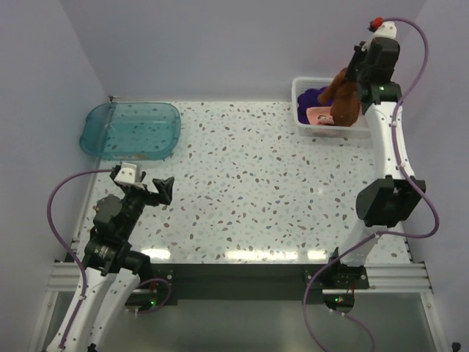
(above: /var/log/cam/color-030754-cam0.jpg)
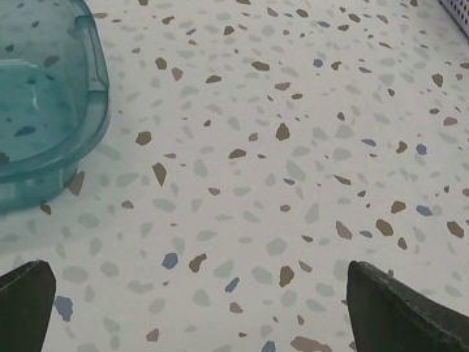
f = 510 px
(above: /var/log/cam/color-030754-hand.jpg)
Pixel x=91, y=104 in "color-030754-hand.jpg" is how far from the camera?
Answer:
About 394 millimetres
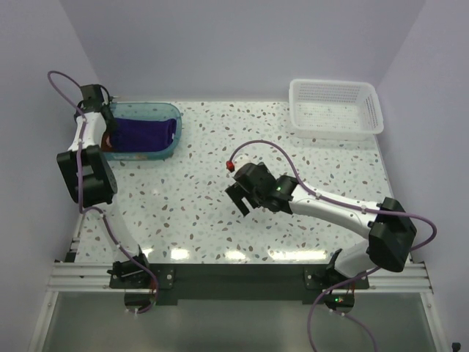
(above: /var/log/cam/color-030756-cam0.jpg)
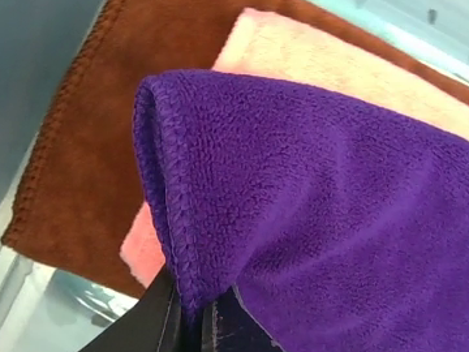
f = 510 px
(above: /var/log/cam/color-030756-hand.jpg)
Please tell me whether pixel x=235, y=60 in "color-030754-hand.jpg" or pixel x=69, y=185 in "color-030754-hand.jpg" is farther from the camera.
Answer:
Pixel x=235, y=60 in "color-030754-hand.jpg"
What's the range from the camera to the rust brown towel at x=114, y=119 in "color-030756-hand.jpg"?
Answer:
About 218 millimetres
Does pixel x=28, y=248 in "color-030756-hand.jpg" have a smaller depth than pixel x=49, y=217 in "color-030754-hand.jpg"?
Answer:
Yes
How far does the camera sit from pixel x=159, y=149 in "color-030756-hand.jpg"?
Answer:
About 126 millimetres
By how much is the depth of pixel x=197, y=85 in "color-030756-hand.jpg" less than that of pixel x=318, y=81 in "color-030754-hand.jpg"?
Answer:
449 millimetres
